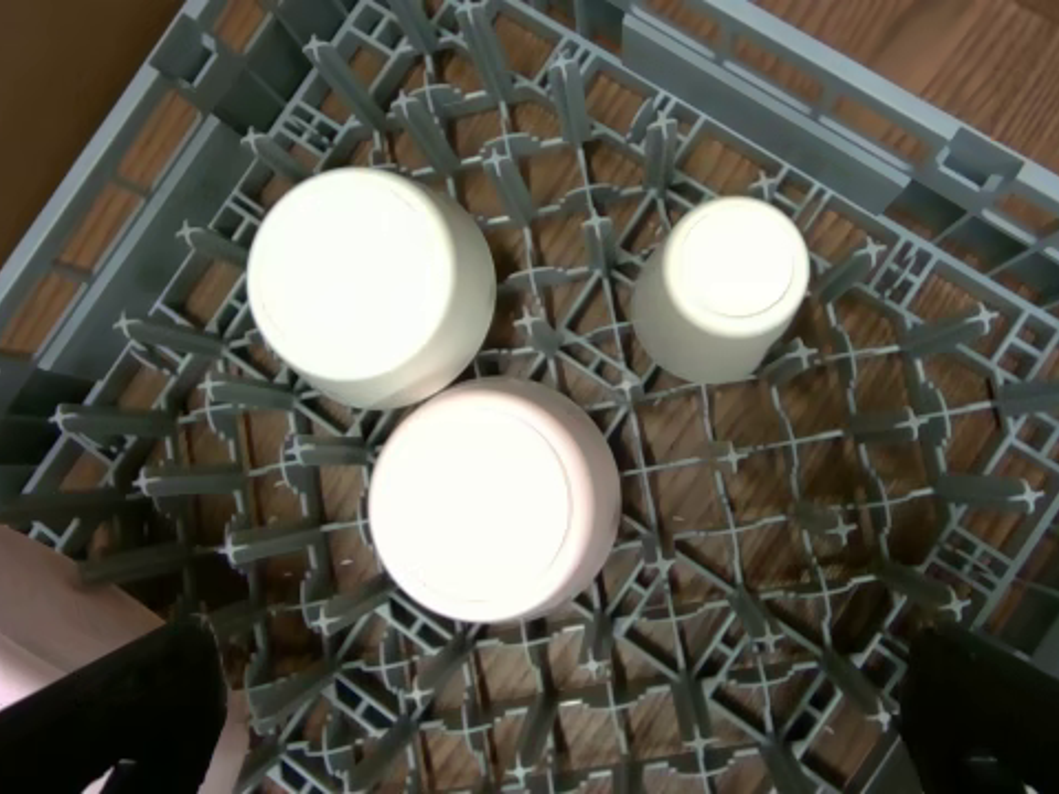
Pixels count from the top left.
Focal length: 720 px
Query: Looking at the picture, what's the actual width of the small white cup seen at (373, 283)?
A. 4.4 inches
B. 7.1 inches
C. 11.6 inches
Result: A
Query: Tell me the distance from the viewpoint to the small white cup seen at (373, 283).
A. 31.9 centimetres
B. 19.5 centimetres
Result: A
